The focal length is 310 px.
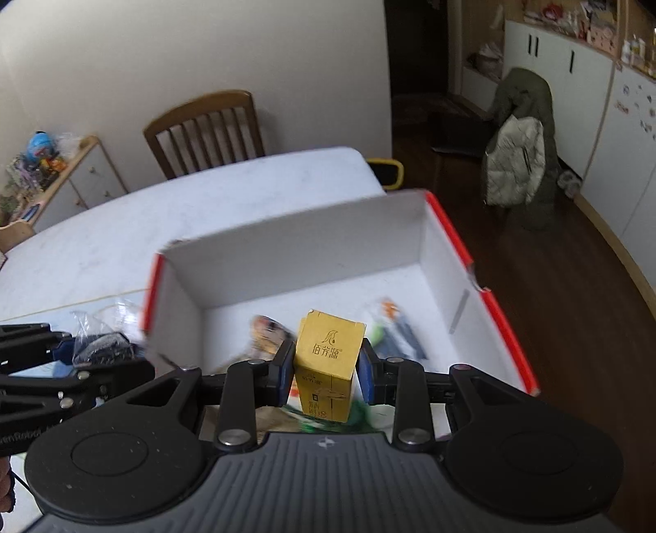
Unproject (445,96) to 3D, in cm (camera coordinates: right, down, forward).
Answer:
(119.5, -175.7, 252.5)

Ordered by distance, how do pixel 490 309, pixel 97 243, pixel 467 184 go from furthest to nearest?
1. pixel 467 184
2. pixel 97 243
3. pixel 490 309

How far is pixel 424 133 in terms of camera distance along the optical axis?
2.076 meters

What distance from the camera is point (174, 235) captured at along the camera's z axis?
46.6 centimetres

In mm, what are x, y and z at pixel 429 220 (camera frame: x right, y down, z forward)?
(103, -52, 289)

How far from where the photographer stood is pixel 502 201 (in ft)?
3.626

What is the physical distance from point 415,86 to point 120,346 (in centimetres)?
311.5

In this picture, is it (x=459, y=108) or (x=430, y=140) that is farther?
(x=459, y=108)

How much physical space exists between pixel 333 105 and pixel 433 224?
1082 millimetres

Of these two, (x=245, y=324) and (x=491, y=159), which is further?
(x=491, y=159)

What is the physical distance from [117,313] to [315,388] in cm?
38.9

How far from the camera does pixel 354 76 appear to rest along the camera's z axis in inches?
41.41

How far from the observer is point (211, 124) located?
1.029 meters

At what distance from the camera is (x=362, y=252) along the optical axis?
33.1 cm

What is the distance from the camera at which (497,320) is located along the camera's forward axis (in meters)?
0.190

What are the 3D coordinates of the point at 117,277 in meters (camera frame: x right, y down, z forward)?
(-0.343, 0.007, 0.426)

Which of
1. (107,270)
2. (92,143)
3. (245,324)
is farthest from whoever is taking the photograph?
(92,143)

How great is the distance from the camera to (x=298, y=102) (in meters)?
1.108

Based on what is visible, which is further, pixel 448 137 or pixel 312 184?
pixel 448 137

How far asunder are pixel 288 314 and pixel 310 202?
0.656 feet

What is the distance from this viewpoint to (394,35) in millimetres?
2046

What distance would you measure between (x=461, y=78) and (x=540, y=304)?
7.658ft

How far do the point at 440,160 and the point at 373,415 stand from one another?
1.162 meters
